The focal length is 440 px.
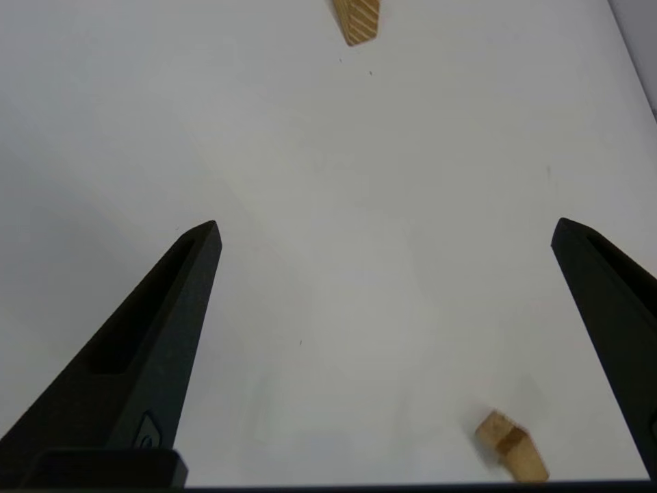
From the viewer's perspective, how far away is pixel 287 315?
1.091 feet

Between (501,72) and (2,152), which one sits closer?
(2,152)

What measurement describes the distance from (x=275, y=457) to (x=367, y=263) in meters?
0.166

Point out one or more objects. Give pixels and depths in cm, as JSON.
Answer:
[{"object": "wedge", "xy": [512, 448], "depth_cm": 37.4}]

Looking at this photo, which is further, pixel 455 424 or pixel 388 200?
pixel 455 424

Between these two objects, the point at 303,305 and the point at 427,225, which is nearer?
the point at 303,305

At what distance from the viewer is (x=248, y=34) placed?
0.985 ft

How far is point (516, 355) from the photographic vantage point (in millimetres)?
421

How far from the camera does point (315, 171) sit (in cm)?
32.7

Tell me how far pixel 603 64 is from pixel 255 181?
0.363 metres

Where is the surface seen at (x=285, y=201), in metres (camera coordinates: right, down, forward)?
(-0.030, -0.032, 0.322)

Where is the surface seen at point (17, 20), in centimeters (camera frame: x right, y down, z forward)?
(-17.1, -12.5, 25.8)

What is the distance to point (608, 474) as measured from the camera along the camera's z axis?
49.8cm

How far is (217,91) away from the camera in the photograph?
297 millimetres

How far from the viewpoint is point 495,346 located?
0.410 m

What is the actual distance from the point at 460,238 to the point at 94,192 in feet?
0.915

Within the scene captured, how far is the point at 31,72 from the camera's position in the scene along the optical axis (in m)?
0.263

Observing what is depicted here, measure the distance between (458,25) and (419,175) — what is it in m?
0.127
